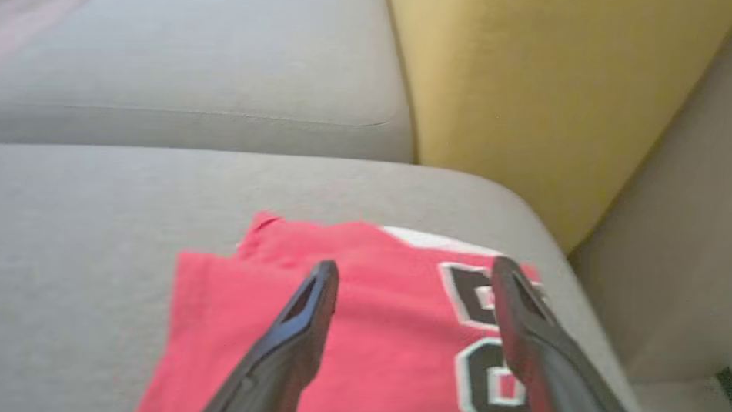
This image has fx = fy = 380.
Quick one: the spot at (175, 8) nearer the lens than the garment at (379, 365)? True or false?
false

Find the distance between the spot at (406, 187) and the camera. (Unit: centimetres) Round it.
38 cm

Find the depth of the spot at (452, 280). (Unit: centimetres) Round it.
21 cm

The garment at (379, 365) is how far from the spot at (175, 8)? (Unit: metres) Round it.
0.72 m

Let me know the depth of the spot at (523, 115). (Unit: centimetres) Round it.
43 cm

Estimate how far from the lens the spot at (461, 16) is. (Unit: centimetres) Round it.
44 cm

